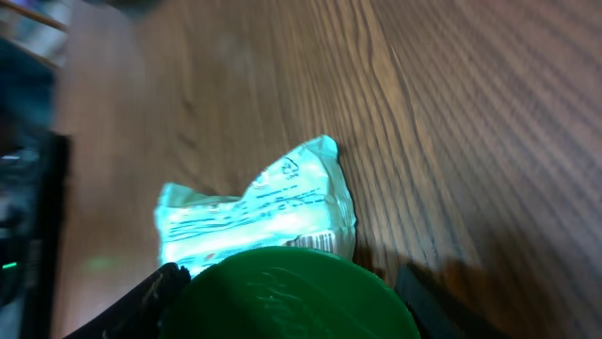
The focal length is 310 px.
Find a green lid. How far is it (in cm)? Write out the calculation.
Location: (280, 292)
Edges: (182, 292), (392, 292)
Size in pixels = 392 − 182 = 210 px
Physical size ≈ 5.8 cm
Distance from the camera = focal length × physical size ÷ size in pixels = 310 × 5.8 ÷ 210 = 8.6 cm
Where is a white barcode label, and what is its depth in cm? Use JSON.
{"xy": [318, 240], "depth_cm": 15.1}
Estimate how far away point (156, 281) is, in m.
0.075
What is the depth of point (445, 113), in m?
0.158
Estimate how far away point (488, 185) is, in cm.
14.1
